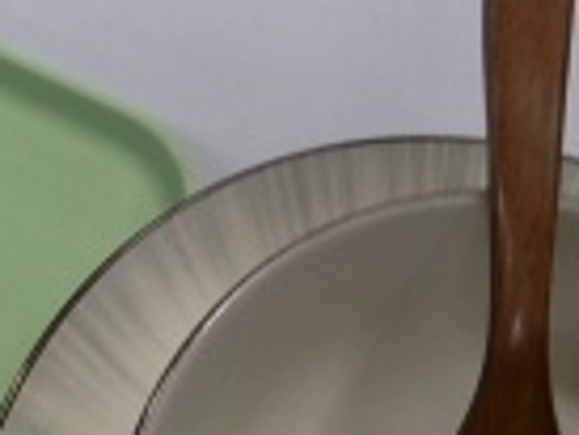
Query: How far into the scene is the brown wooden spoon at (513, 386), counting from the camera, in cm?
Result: 14.1
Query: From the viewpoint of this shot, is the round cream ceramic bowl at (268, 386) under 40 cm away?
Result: Yes.
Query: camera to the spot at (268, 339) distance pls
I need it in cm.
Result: 14.6
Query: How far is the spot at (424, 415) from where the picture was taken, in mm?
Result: 172
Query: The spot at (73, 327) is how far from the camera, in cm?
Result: 18.1
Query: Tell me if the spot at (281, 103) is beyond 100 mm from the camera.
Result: Yes.
